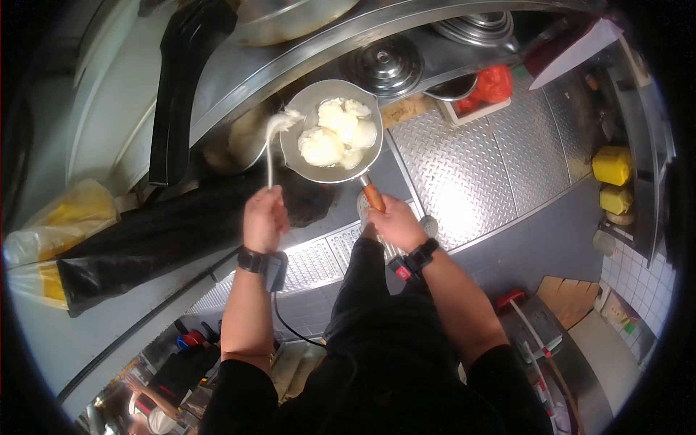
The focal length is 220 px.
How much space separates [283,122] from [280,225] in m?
0.183

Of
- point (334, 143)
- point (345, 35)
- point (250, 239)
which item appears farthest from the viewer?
point (334, 143)

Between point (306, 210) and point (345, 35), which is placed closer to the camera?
point (345, 35)

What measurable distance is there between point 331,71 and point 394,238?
1.757 feet

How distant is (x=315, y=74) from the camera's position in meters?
0.598

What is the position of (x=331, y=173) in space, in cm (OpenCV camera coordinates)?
(-2.4, -8.8, 48.4)

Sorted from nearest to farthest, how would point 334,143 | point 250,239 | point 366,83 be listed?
point 250,239 → point 334,143 → point 366,83

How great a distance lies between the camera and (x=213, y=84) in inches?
9.19

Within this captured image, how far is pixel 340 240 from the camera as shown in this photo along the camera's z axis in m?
1.347

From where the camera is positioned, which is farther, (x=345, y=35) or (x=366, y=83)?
(x=366, y=83)

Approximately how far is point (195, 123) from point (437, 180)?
115.3cm

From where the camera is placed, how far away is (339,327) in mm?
573

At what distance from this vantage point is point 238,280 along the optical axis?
1.128ft

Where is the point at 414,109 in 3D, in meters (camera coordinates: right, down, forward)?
(0.340, -0.484, 0.923)

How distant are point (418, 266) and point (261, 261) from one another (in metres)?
0.275

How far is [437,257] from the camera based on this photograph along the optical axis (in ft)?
1.171

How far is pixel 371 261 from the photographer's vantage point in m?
0.776

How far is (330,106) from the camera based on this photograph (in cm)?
43.6

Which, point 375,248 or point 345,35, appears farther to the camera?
point 375,248

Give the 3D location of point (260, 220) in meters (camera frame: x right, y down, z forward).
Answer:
(-0.131, 0.011, 0.343)

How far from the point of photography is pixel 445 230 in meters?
1.198

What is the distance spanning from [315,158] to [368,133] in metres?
0.125

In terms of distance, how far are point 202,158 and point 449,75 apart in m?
0.765
